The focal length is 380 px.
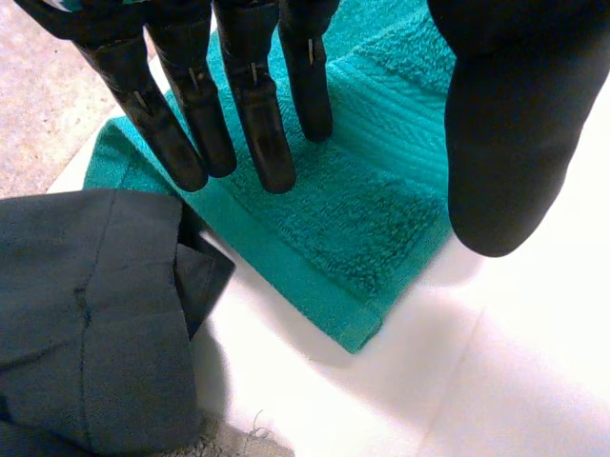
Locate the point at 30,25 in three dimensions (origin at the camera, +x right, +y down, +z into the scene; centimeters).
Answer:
(-32.4, -24.4, 43.7)

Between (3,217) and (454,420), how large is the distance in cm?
19.7

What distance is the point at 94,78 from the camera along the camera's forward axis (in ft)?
1.617

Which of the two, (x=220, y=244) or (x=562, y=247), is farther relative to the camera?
(x=220, y=244)

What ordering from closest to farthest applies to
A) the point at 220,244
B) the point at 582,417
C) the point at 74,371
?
1. the point at 582,417
2. the point at 74,371
3. the point at 220,244

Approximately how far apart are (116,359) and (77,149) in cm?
47.2

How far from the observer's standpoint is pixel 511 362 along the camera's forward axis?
3.98 inches

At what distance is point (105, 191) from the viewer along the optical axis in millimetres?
188

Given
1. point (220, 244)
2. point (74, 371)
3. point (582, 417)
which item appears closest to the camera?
point (582, 417)

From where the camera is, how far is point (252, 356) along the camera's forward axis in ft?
0.465

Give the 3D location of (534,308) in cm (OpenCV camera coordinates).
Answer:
(6.5, 2.2, 10.5)

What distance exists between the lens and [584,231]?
109mm

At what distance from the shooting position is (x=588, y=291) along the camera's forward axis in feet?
0.333

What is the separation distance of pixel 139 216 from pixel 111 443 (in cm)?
9.8

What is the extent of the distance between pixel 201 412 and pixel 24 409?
0.055 m

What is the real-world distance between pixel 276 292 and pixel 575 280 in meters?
0.102

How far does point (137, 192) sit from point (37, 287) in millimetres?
64

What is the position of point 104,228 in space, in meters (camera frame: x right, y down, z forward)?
(-0.092, -0.002, 0.171)

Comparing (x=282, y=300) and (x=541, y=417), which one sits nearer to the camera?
(x=541, y=417)

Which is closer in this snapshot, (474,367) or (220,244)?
(474,367)

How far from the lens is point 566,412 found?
0.299ft

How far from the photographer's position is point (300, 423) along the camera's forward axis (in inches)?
4.72

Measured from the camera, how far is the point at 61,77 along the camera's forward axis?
469mm
